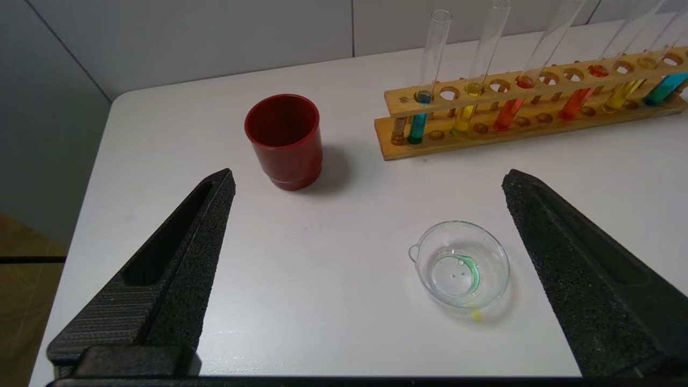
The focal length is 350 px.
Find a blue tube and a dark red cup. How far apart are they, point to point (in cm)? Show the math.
Blue tube: at (663, 90), depth ≈ 43.7 cm
Dark red cup: at (282, 120), depth ≈ 42.3 cm
Gap across the image ≈ 48.1 cm
Depth gap = 43.7 − 42.3 = 1.4 cm
Distance = √(gap across the image² + depth gap²) = √(48.1² + 1.4²) = 48.1 cm
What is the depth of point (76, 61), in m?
0.51
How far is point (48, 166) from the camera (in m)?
0.70
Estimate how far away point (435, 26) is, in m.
0.31
